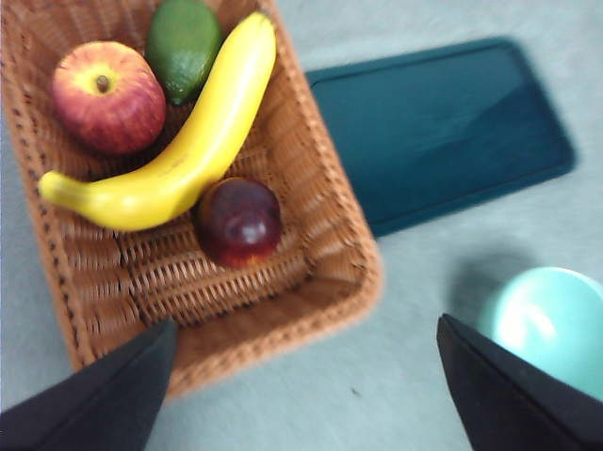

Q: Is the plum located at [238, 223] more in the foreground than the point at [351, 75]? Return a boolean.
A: True
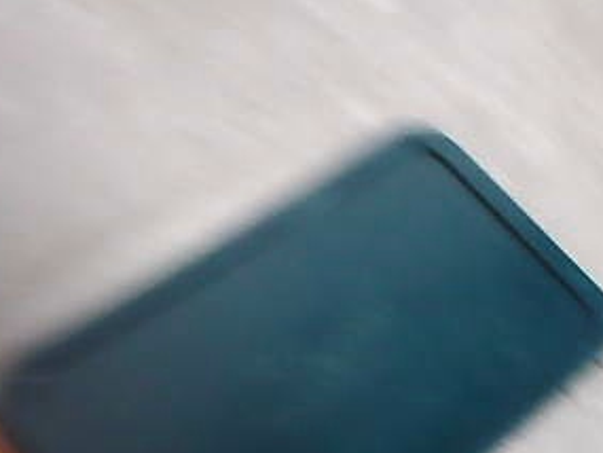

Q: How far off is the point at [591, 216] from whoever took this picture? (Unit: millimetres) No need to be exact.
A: 504
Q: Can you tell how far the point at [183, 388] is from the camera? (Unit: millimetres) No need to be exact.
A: 431
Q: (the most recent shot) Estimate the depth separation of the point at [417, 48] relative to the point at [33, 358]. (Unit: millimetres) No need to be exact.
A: 125
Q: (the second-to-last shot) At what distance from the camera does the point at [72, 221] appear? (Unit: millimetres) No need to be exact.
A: 269
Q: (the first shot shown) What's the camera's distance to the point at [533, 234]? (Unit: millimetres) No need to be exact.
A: 404
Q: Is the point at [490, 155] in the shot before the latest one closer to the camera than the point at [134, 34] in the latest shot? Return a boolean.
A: True
